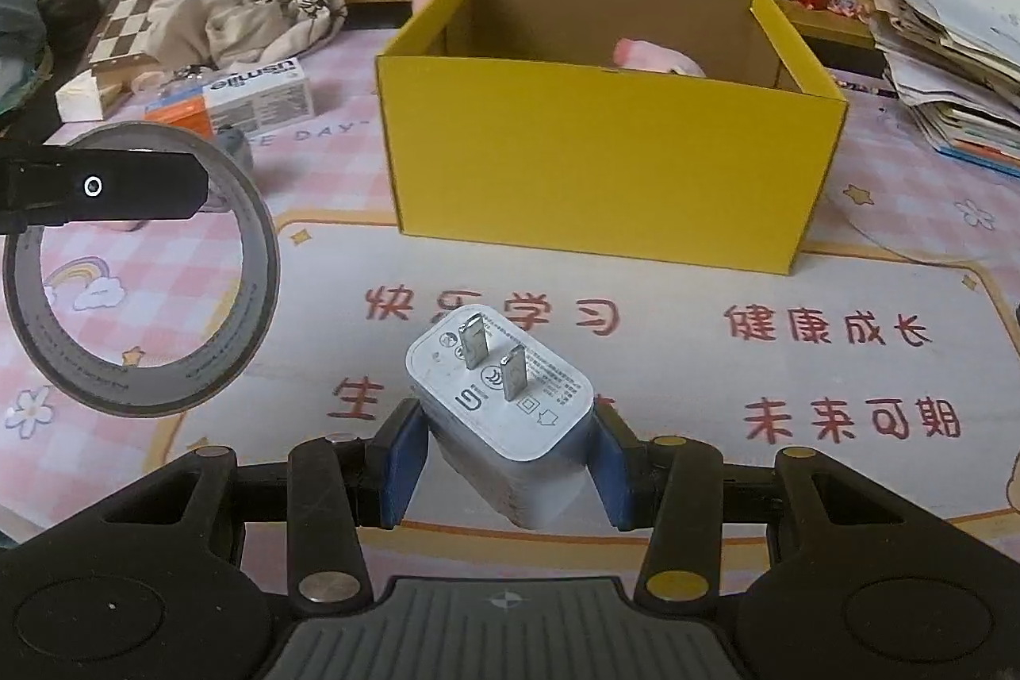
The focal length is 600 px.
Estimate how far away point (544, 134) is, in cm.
29.4
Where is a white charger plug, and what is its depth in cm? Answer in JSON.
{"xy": [502, 419], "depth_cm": 11.7}
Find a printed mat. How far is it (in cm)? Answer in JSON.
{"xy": [680, 371], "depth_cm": 28.4}
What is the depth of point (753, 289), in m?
0.323
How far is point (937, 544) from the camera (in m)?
0.052
